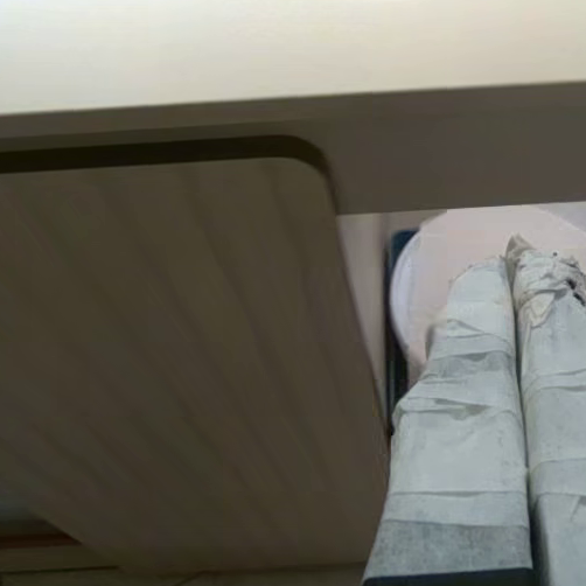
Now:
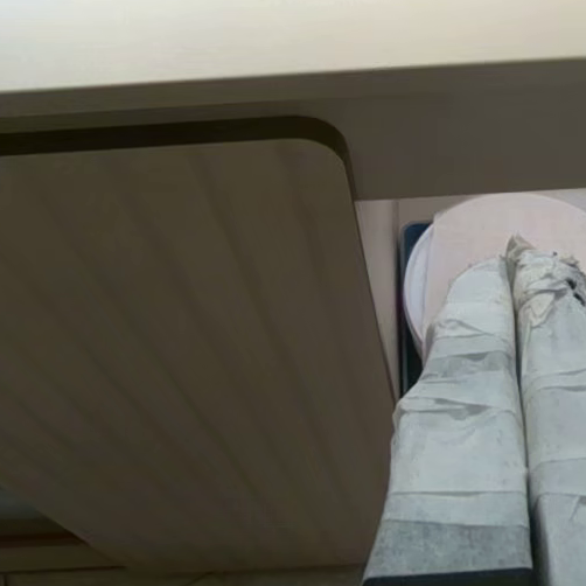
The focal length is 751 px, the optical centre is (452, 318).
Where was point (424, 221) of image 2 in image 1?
[411, 229]
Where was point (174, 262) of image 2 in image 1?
[164, 273]
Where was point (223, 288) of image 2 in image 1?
[212, 298]
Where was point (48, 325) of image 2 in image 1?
[43, 332]
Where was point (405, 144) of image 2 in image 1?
[384, 162]
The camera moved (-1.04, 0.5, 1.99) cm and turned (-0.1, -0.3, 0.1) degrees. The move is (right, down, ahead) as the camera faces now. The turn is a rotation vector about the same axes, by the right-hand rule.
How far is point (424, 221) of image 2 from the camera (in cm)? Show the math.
Match in image 1: (411, 229)
Lens distortion: small
Without the rotation = (411, 229) rotated by (0.1, 0.3, -0.1) degrees = (415, 228)
Disparity in x = 415 - 424 = -9 px, too small to triangulate
Depth by eye ≈ 83.1 cm
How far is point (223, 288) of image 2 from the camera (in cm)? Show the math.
Match in image 1: (212, 298)
Lens distortion: small
Without the rotation = (212, 298) rotated by (0.1, 0.3, -0.1) degrees = (216, 297)
Disparity in y = 297 - 288 = 9 px, too small to triangulate
Depth by eye ≈ 47.3 cm
